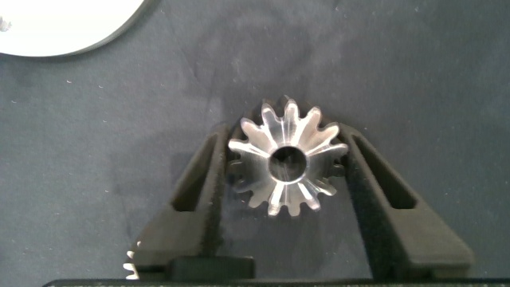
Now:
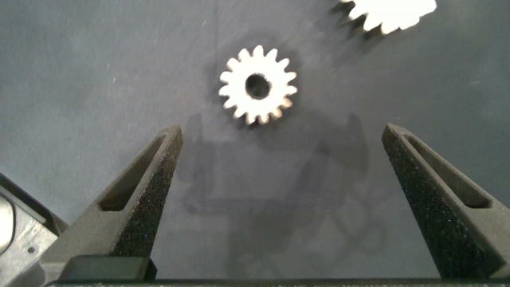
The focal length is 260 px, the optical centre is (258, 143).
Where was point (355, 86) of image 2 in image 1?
[283, 229]
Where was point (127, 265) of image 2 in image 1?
on the gripper
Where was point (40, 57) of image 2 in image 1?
out of view
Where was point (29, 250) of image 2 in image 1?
out of view
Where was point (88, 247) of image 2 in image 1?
on the gripper
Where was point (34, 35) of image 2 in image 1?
out of view
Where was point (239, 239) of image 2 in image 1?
out of view
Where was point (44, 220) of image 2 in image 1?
out of view
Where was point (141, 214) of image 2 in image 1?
on the gripper
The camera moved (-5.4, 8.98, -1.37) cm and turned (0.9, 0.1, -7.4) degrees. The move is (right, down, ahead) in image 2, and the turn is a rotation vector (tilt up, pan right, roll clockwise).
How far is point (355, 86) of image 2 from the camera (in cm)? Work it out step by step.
Match in image 1: (283, 229)
Lens distortion: small
Corrected for the turn = (283, 229) rotated by (-0.9, -0.1, 7.4) degrees = (271, 236)
Shift in y = 236 - 86 = 150 px
Pixels from centre = 236 - 143 = 93 px
Depth = (focal length · move down - pixels from centre · move ahead) / shift = (260 · 8.98 - 93 · (-1.37)) / 150 = (2334.8 - (-127.41)) / 150 = 2462.21 / 150 = 16.4 cm
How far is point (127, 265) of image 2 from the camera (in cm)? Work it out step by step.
Match in image 1: it moves with the camera, so can't triangulate
Estimated depth ≈ 5.9 cm
